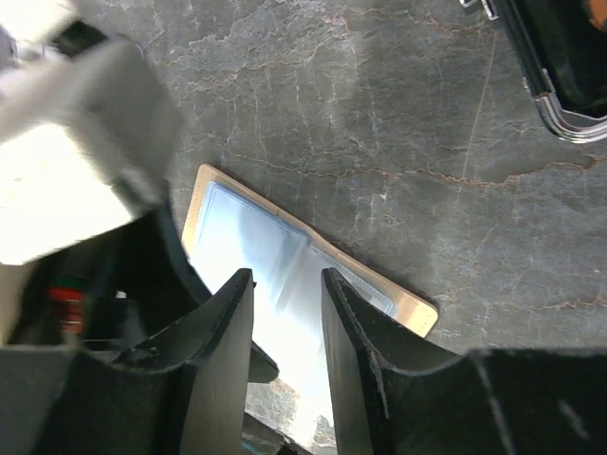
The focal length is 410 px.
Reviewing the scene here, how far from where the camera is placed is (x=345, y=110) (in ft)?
0.648

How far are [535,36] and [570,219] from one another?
0.079 metres

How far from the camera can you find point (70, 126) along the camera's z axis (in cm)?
7.3

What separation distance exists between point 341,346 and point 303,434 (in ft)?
0.718

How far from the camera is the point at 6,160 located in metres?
0.076

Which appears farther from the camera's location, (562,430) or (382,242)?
(382,242)

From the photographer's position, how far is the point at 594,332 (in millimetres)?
173

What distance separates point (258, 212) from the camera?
0.242 m

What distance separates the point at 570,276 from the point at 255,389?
0.210 m

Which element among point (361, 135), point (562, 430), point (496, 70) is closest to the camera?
point (562, 430)

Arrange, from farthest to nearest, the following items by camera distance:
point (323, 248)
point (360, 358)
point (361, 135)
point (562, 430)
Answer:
1. point (323, 248)
2. point (361, 135)
3. point (360, 358)
4. point (562, 430)

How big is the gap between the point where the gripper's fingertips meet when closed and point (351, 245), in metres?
0.076

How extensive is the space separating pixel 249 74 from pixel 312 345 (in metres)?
0.161

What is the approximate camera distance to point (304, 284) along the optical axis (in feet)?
0.787

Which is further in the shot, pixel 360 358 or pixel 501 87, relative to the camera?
pixel 501 87

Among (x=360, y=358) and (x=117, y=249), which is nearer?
(x=360, y=358)

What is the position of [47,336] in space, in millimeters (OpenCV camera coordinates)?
(-68, 29, 106)

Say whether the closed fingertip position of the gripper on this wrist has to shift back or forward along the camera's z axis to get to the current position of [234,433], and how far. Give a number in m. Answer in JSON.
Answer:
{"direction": "back", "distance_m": 0.052}

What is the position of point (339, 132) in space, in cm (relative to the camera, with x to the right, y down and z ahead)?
(1.7, -4.7, 20.3)

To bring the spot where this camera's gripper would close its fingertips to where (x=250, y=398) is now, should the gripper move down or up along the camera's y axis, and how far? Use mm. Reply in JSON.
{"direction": "down", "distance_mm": 107}

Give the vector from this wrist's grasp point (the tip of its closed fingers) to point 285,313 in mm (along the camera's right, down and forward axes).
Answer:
(-6, 36, 105)

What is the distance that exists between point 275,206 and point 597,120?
0.153 metres

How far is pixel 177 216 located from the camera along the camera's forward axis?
27.7 cm

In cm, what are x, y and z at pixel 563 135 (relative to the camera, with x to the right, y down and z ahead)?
(7.9, -2.8, 12.6)

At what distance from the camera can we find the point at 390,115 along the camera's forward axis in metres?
0.188

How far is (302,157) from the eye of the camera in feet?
0.711

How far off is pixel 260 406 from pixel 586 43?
0.276m
